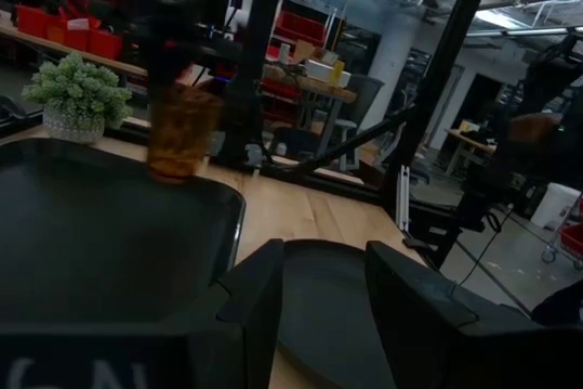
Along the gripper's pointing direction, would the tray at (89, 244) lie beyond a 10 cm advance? yes
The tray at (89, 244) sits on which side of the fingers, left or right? left
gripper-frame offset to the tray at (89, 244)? left 23.8 cm, down 12.1 cm and forward 24.3 cm
